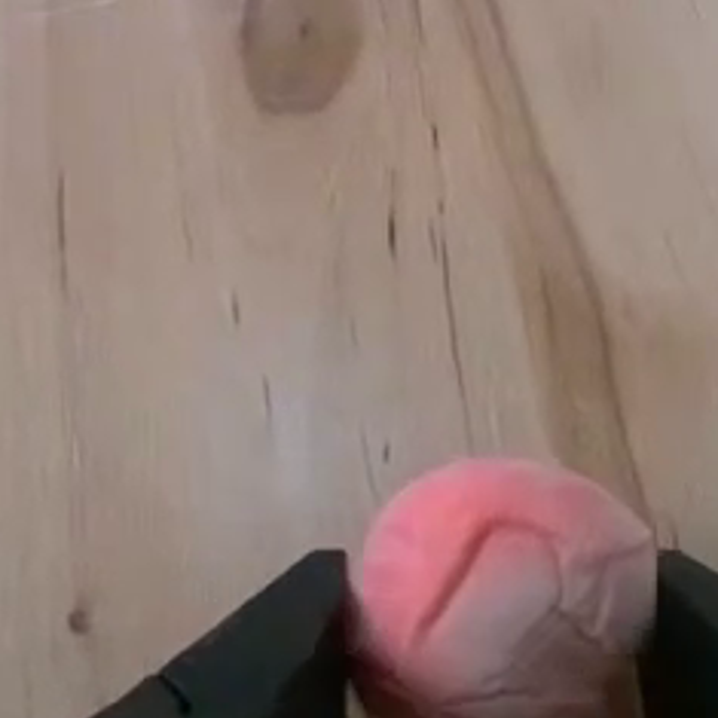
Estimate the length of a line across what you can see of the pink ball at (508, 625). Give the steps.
Real size ≈ 2.6 cm
Edges: (365, 556), (612, 676)
Apparent size = √((612 - 365)² + (676 - 556)²) = 275 px
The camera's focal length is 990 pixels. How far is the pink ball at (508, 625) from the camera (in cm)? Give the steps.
Distance = focal length × real size / apparent size = 990 × 2.6 / 275 = 9.4 cm
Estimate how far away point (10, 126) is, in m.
0.130
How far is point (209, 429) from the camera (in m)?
0.118
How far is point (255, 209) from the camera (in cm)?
12.9
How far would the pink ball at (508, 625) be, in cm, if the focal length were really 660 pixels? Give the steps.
Distance = focal length × real size / apparent size = 660 × 2.6 / 275 = 6.2 cm
